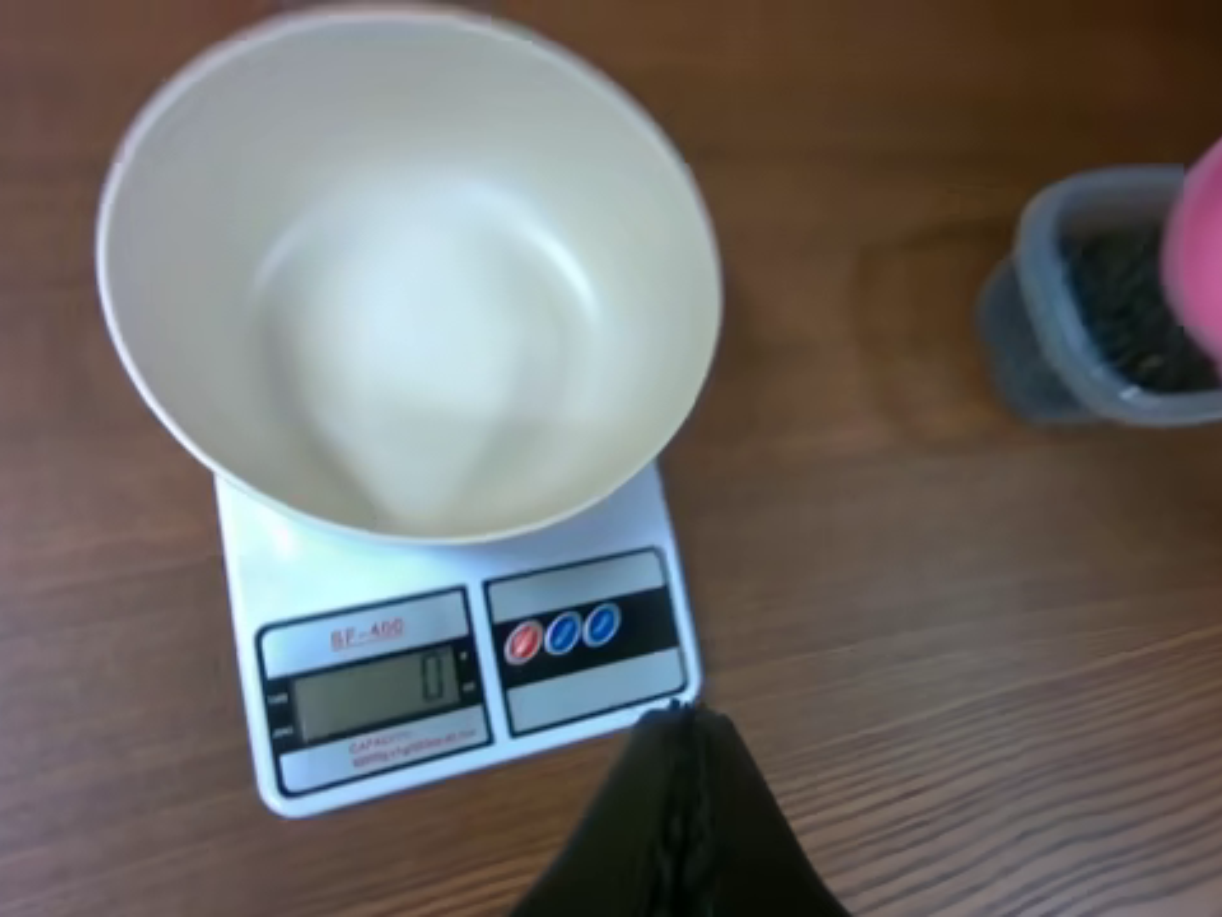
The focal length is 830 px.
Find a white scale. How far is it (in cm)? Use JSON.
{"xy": [436, 661], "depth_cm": 28.2}
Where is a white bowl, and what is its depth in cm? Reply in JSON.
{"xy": [408, 276], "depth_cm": 29.3}
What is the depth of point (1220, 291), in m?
0.208
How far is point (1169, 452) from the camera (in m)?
0.444
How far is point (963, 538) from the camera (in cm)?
38.8
